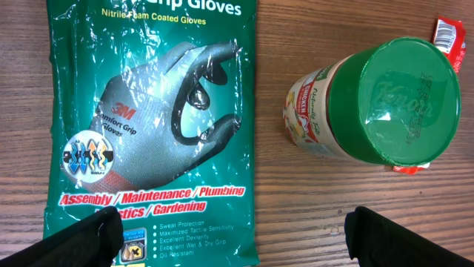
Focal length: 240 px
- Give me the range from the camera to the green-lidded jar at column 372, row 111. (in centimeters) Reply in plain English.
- The depth of the green-lidded jar at column 372, row 111 is 11.6 cm.
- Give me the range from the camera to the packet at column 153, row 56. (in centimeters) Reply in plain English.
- The depth of the packet at column 153, row 56 is 15.5 cm.
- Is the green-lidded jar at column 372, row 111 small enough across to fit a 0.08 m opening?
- yep
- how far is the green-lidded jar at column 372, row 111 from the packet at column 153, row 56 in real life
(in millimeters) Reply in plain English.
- The packet at column 153, row 56 and the green-lidded jar at column 372, row 111 sit about 132 mm from each other.
